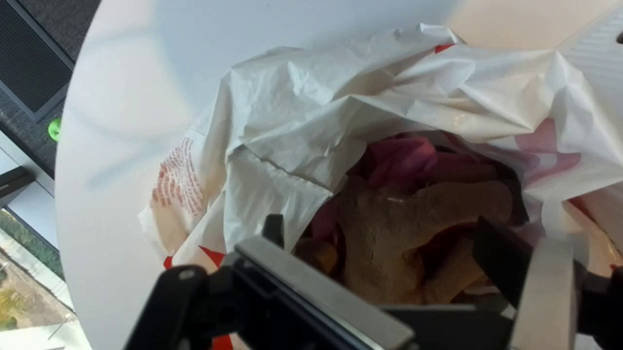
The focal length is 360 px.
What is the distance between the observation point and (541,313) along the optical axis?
82mm

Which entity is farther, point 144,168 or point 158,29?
point 144,168

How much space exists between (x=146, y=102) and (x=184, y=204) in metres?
0.093

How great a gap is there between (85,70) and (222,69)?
0.374ft

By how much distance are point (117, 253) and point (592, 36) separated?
0.463 metres

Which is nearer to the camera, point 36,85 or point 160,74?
point 160,74

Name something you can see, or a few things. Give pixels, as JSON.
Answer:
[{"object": "brown toy", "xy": [370, 233]}, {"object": "deep pink cloth", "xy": [406, 158]}, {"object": "white plastic bag", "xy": [287, 82]}]

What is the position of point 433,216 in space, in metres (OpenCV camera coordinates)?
(0.073, 0.024, 0.217)

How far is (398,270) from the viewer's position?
0.724ft

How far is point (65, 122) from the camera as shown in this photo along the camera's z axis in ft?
1.035

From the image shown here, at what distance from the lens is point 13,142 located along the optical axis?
45.72 inches

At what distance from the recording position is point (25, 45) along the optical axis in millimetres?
1041

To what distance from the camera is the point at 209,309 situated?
106 millimetres

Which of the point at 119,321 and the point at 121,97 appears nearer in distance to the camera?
the point at 121,97

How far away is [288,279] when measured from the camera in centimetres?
9.5

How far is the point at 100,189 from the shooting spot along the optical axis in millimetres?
342

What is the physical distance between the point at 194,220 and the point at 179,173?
0.046 m

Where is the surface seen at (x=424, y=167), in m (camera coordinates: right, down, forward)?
(0.074, -0.007, 0.237)
